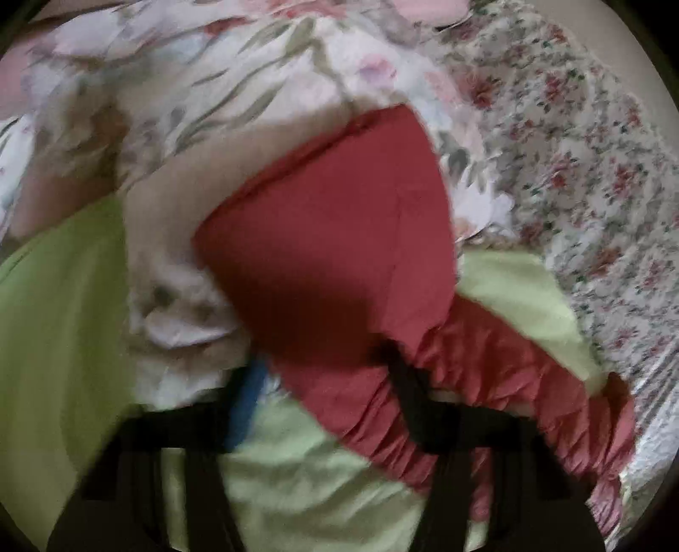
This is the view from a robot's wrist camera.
farther from camera: the spot at x=250, y=448 or the spot at x=504, y=280? the spot at x=504, y=280
Quick one: the spot at x=413, y=485 or the spot at x=520, y=153, which is farther out from the camera? the spot at x=520, y=153
Please determine how far apart the spot at x=346, y=442 and the spot at x=413, y=485 are. 6 cm
Am I right that the spot at x=346, y=442 is closer to the camera than the spot at x=454, y=108, or not? yes
Please tell me the depth of the spot at x=338, y=431 as seen from the camera. 13 cm
Calculate the distance from the spot at x=504, y=280 to the spot at x=250, y=448. 28 cm
